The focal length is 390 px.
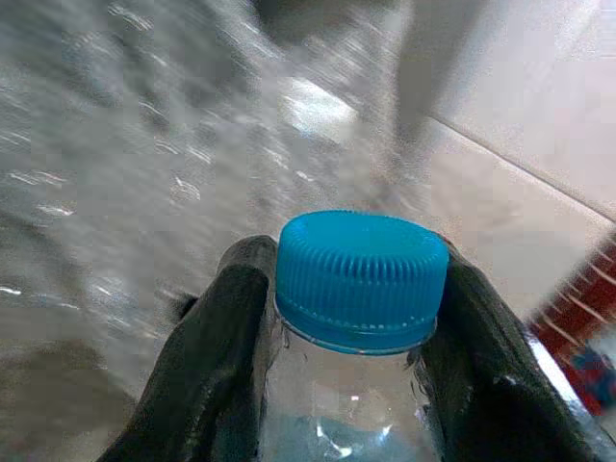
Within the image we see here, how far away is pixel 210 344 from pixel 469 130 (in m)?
0.545

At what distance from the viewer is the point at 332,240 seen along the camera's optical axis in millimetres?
68

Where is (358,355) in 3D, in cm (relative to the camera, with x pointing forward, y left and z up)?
(6.8, -0.9, -2.3)

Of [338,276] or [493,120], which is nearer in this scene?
[338,276]

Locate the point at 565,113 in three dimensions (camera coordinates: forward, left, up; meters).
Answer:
(0.457, -0.301, 0.131)

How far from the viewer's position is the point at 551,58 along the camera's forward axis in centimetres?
45.1

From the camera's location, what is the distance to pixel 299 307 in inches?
2.63

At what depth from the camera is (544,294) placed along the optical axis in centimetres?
51.6

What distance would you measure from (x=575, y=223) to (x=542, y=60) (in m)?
0.200

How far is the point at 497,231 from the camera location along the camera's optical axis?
538 mm

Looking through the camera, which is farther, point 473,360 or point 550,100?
point 550,100

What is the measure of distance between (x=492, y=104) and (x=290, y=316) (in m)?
0.527

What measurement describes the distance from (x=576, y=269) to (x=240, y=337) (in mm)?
547

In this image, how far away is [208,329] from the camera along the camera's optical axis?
0.062 m

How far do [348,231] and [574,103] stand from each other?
501 millimetres

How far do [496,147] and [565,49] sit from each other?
0.422 ft

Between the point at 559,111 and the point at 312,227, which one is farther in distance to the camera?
the point at 559,111

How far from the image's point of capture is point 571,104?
0.451 m

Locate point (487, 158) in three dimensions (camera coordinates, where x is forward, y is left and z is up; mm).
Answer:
(525, -240, 89)

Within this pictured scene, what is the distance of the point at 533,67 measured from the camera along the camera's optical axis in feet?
1.528

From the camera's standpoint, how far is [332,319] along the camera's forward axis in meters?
0.063
